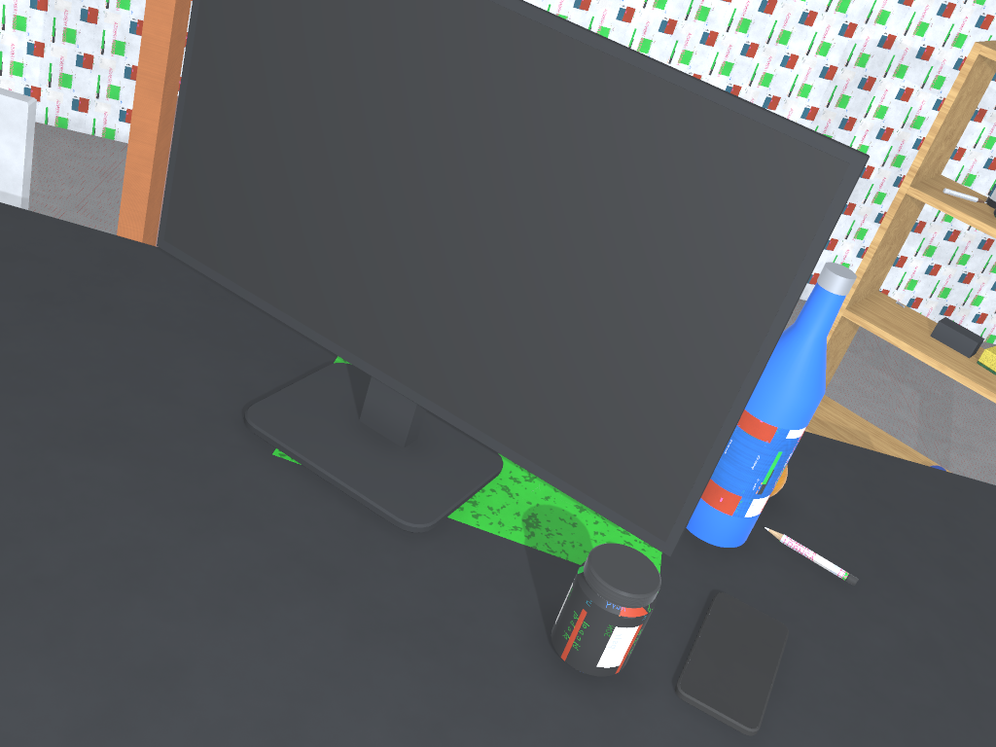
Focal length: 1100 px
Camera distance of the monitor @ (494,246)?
approximately 0.932 meters
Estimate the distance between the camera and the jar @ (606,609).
approximately 0.861 meters
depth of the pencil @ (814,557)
approximately 1.127 meters
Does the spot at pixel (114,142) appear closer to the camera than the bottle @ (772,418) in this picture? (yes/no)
no
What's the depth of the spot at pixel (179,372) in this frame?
approximately 1.088 meters
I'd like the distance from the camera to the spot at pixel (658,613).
approximately 0.994 meters
